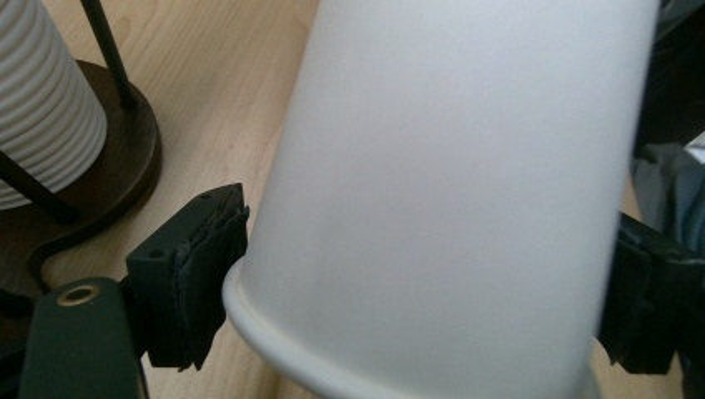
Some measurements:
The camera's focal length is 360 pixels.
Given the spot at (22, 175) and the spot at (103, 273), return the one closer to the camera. the spot at (22, 175)
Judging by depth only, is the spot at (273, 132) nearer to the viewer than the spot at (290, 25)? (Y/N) Y
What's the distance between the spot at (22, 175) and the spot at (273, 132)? about 113 mm
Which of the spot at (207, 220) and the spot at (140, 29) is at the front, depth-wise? the spot at (207, 220)
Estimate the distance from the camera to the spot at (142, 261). about 62 mm
